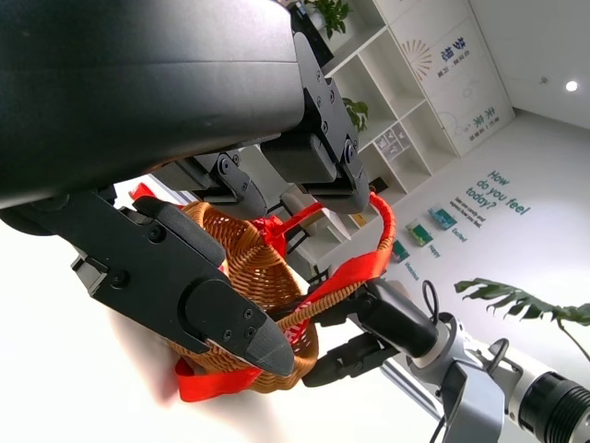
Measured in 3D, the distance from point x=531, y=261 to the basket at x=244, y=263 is 3.01 m.
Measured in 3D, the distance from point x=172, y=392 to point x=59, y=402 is 0.09 m.
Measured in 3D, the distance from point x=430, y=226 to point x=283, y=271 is 3.50 m.
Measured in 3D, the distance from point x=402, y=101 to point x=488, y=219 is 1.50 m.
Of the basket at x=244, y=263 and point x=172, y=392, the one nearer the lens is point x=172, y=392.
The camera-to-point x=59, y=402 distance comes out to 0.22 m.
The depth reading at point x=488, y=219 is 3.27 m.
